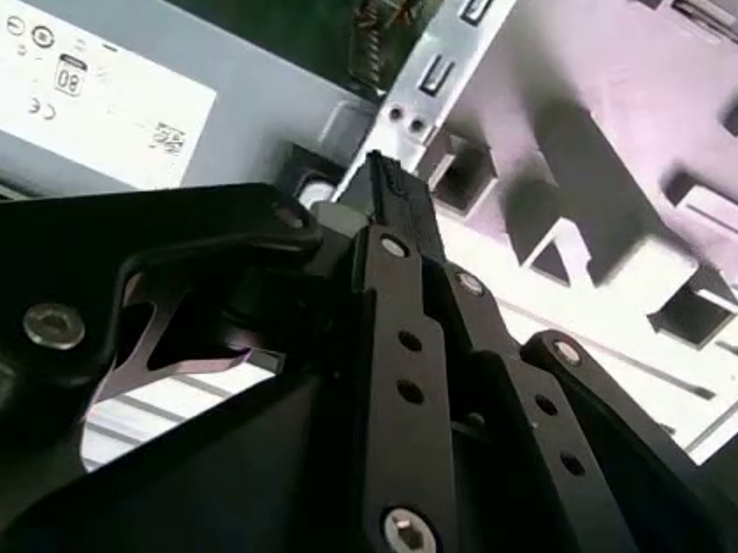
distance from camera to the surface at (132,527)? 6.1 cm.
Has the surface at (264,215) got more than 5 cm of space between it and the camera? Yes.
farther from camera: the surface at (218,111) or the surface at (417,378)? The surface at (218,111).
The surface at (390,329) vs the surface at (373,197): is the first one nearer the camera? Yes.
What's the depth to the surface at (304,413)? 8.4 cm.
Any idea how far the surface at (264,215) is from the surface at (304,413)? 3.9 cm.
